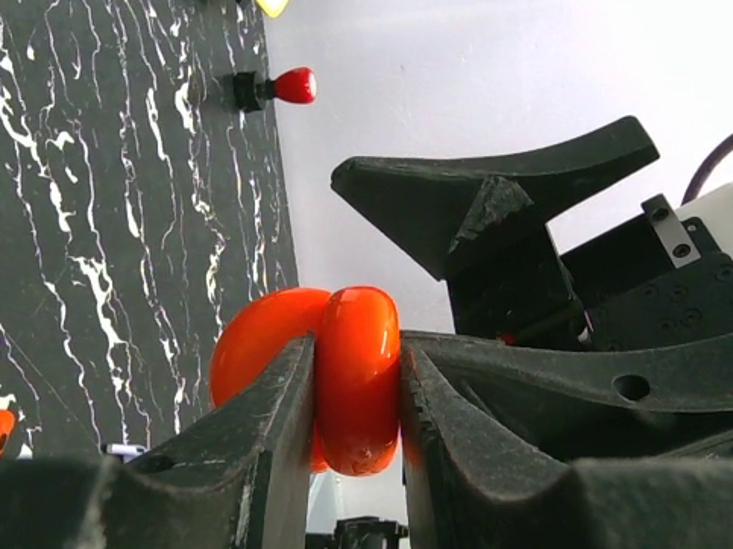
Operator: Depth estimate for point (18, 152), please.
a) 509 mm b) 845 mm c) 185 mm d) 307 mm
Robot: d) 307 mm
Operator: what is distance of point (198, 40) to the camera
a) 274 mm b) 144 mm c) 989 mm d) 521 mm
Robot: d) 521 mm
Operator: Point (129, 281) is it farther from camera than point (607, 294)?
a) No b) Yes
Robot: b) Yes
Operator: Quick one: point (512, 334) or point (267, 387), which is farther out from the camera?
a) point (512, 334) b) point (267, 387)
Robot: a) point (512, 334)
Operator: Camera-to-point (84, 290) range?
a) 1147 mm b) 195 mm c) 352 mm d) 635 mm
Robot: c) 352 mm
